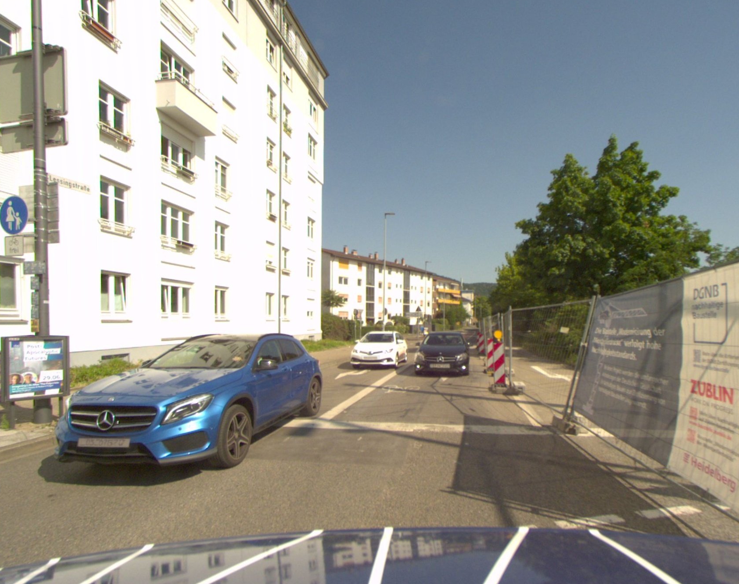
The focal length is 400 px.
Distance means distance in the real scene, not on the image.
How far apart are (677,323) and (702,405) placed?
790 mm

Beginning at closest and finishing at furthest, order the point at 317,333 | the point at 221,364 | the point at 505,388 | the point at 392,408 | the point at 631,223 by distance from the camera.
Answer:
the point at 221,364 → the point at 392,408 → the point at 505,388 → the point at 631,223 → the point at 317,333

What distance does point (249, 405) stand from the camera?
4.77 metres

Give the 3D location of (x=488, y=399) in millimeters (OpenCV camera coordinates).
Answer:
(2856, 2592, 9243)

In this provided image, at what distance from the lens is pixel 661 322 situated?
373 centimetres

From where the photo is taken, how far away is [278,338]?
2314 centimetres

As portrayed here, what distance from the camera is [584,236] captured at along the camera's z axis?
2224 centimetres

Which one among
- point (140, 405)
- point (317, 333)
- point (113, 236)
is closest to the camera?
point (140, 405)

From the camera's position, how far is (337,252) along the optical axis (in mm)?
68365

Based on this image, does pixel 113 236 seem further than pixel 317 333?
No

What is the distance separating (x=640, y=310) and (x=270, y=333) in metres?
19.9

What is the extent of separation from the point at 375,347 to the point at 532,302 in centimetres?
2067

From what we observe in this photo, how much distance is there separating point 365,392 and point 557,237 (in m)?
15.0

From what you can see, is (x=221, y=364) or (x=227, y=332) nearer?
(x=221, y=364)

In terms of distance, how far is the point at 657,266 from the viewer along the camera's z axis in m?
17.0

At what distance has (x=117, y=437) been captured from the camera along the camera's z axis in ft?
12.3

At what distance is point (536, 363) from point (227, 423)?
17.1 metres

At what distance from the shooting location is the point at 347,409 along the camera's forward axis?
812 centimetres

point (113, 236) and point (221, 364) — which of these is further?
point (113, 236)

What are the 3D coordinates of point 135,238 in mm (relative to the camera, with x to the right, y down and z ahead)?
(-7665, -1698, 13781)

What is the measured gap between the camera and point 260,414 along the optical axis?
16.5 ft

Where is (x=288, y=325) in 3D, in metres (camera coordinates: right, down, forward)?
(-4.85, 2.10, 24.45)

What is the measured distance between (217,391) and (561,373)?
13334mm
